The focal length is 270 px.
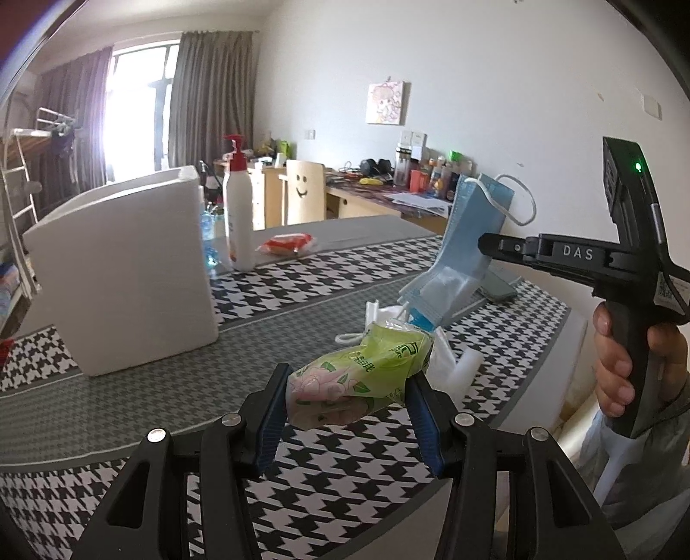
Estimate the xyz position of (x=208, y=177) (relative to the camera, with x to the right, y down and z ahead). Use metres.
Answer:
(-1.633, -1.449, 2.594)

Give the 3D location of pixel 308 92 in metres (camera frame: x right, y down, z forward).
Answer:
(-0.346, -1.886, 1.848)

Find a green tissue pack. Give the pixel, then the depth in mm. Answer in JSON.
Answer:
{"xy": [362, 379], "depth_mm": 97}

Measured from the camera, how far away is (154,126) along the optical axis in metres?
2.231

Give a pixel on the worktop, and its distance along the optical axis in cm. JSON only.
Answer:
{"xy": [130, 405], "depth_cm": 16.1}

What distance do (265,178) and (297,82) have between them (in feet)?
4.383

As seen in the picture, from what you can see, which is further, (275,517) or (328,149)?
(328,149)

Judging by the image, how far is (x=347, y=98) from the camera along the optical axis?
154.7cm

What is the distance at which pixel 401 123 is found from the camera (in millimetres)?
1300

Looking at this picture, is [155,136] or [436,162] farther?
[155,136]

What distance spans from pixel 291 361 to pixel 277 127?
10.089 ft

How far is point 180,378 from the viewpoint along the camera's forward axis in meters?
0.201

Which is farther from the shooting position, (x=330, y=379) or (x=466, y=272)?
(x=466, y=272)

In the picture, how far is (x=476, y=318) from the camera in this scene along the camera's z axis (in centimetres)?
33.4

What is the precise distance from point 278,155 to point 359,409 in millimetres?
2054

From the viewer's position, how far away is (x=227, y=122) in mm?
2745

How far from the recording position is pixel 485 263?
20.7 centimetres

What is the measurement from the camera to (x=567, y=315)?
37.4 cm

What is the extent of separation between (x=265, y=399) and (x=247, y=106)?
4.057 m
